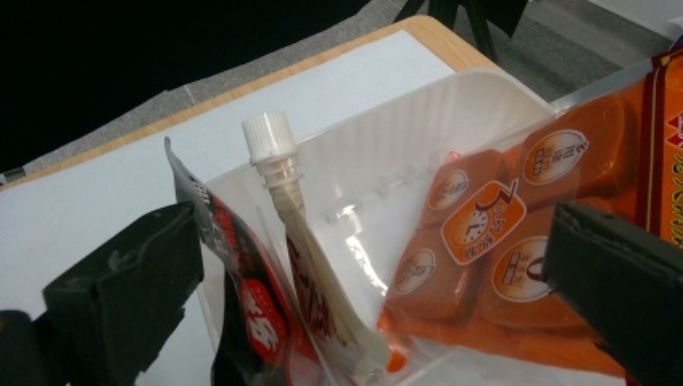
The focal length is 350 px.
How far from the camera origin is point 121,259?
61 millimetres

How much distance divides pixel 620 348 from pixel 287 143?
10.6 cm

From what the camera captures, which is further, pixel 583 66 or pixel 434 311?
pixel 583 66

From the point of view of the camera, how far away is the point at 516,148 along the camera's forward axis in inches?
8.56

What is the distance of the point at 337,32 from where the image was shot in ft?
4.59

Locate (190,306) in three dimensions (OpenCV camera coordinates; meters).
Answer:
(-0.112, 0.086, 0.262)

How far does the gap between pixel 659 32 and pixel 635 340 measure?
164.7cm

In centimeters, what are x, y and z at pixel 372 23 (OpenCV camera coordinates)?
(13.0, -68.9, 141.8)

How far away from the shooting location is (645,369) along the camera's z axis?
6.3cm

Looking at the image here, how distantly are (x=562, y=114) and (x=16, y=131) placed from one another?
1386mm

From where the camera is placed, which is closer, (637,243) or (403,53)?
(637,243)

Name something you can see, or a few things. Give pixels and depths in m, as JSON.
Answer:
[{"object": "white cap", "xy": [268, 135], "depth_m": 0.127}, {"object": "orange packet", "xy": [517, 234], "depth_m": 0.175}, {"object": "dark red-labelled pouch", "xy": [244, 307], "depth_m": 0.126}]

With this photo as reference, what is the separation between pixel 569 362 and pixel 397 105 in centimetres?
16.8

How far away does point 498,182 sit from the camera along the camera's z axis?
21.4 centimetres

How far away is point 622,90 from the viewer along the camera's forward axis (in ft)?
0.58

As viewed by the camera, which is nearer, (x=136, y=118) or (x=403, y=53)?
(x=403, y=53)

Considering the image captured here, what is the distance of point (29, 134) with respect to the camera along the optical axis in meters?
1.06

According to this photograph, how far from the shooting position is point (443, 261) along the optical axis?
0.21 m
